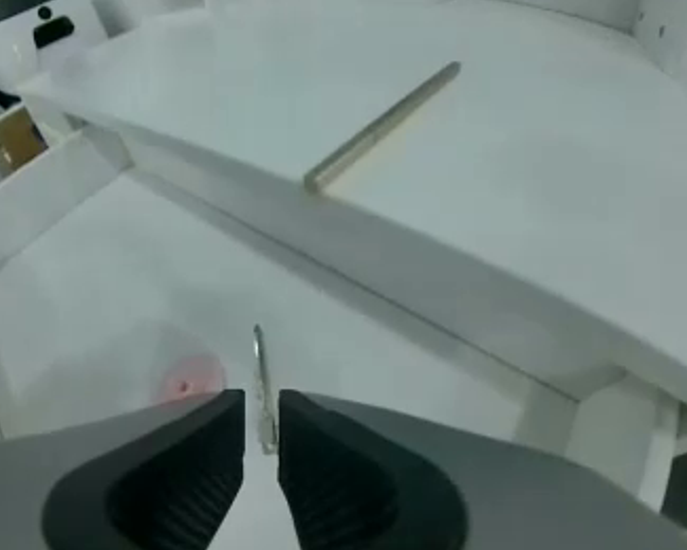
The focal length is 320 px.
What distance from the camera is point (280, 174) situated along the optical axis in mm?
125

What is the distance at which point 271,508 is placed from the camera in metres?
0.162

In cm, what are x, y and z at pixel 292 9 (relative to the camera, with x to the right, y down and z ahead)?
(-5.3, -38.5, 37.0)

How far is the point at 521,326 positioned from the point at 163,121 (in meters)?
0.244

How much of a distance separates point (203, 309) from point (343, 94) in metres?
0.186

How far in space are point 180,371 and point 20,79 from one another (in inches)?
50.28

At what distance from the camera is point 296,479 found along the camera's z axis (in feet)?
0.319

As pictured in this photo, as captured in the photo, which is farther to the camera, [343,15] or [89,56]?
[89,56]

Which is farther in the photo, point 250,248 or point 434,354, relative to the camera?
point 250,248

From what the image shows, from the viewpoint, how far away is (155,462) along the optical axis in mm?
60

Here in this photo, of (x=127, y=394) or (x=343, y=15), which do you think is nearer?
(x=127, y=394)

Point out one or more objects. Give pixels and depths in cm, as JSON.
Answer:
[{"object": "thin metal stick", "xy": [265, 394], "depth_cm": 20.1}]

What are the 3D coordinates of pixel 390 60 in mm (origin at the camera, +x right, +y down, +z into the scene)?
(41, -153, 206)

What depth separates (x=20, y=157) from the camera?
58.0 centimetres

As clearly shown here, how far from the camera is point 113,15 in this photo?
832mm

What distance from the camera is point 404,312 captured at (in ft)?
0.777

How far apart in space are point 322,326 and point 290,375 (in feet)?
0.136

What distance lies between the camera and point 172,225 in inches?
11.35
